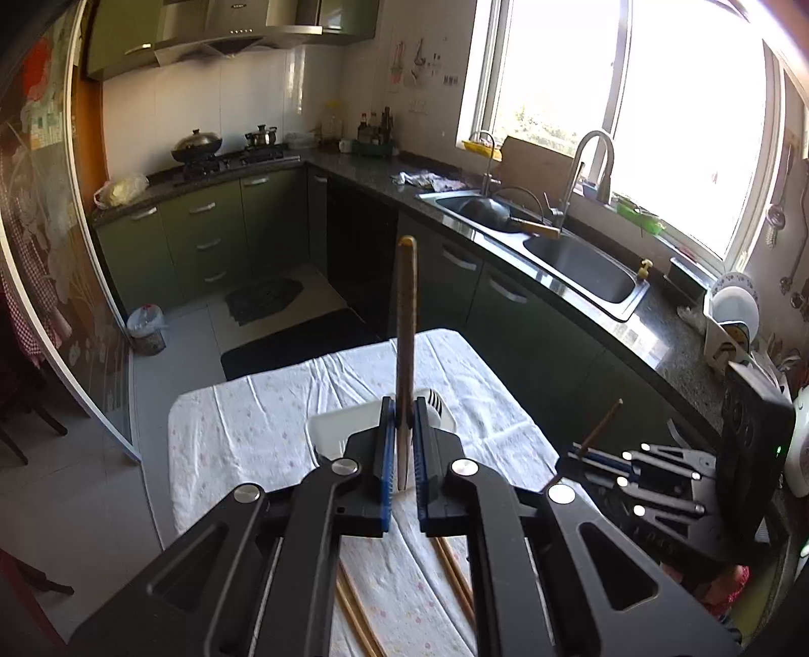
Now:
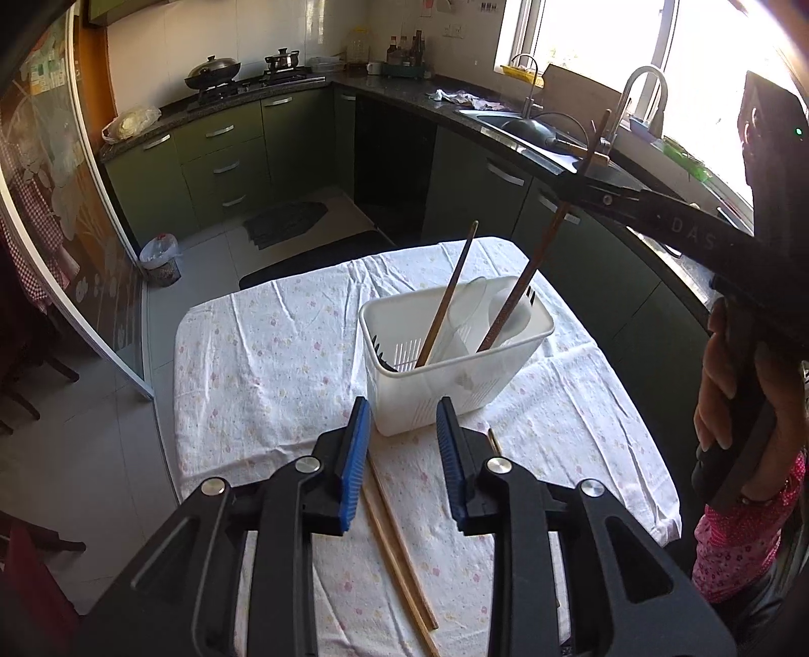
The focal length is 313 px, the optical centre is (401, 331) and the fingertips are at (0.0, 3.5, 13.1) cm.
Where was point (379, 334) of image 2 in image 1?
[322, 440]
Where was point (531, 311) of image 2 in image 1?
[439, 415]
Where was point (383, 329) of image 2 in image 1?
[324, 433]
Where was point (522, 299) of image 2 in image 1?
[432, 406]
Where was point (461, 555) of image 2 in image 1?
[404, 601]
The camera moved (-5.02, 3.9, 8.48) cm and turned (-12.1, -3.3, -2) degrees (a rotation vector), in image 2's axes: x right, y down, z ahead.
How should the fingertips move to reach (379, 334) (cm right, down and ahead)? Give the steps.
In image 1: (322, 440)
Lens distortion: too large to triangulate
Estimated depth: about 24.4 cm
Right of the camera = (x - centre x) * depth / focal length = (379 - 401) * 24.4 / 313 = -1.7 cm
Down from the camera = (y - centre y) * depth / focal length = (334 - 331) * 24.4 / 313 = 0.2 cm
Offset = (right, down, depth) - fingertips = (-1.7, 0.2, 24.4) - (0.0, 3.5, 13.1) = (-1.7, -3.3, 11.3) cm
If I closed now, would that point be between the fingertips? no
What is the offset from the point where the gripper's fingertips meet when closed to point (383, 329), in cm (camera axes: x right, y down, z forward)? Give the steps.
In image 1: (324, 433)
Lens distortion: too large to triangulate
Estimated depth: about 24.1 cm
Right of the camera = (x - centre x) * depth / focal length = (383 - 401) * 24.1 / 313 = -1.4 cm
Down from the camera = (y - centre y) * depth / focal length = (329 - 331) * 24.1 / 313 = -0.2 cm
Offset = (right, down, depth) - fingertips = (-1.4, -0.2, 24.1) - (0.0, 3.5, 13.1) = (-1.4, -3.7, 11.0) cm
If I closed now, would that point be between the fingertips? no
